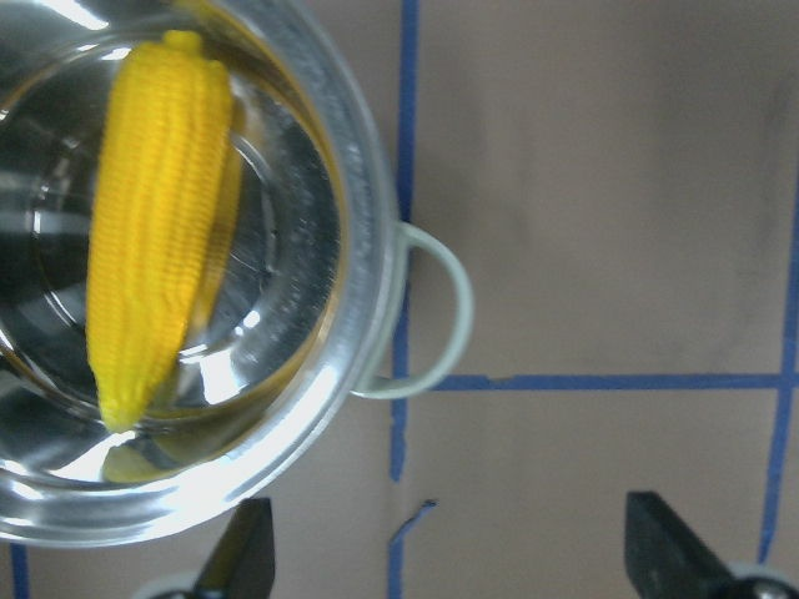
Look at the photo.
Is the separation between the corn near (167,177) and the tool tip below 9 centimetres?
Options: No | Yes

No

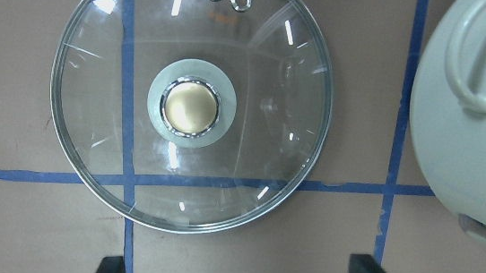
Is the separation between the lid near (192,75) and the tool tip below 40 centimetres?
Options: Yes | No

Yes

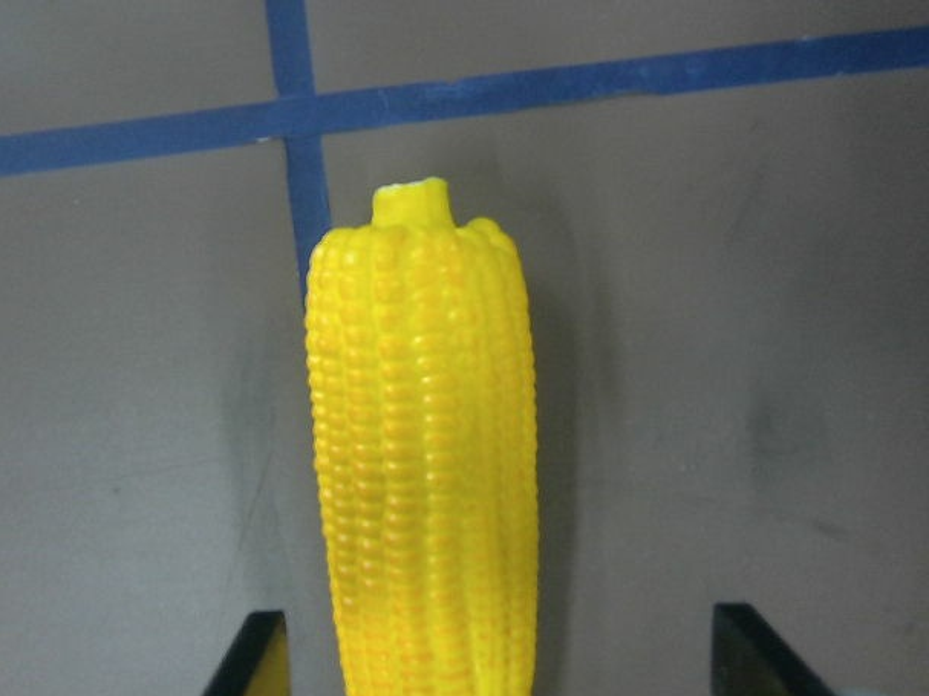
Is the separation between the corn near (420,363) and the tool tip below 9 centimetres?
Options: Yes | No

Yes

